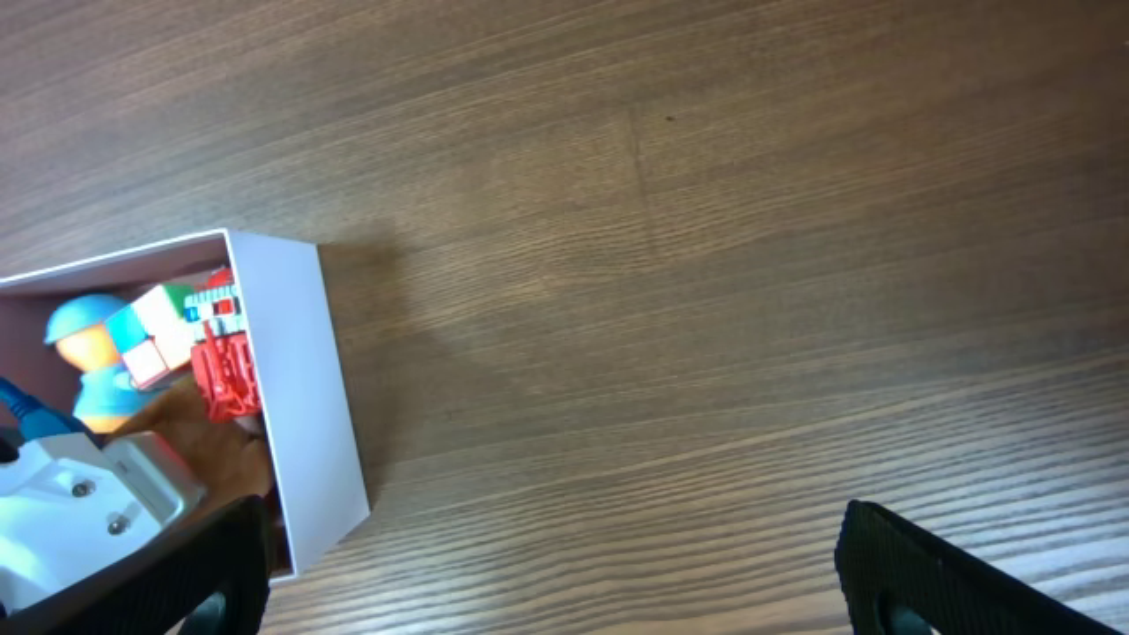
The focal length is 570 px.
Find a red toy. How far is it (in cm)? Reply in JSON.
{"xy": [224, 380], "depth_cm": 32.5}
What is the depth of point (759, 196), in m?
0.358
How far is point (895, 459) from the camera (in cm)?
35.3
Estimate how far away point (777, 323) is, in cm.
35.9
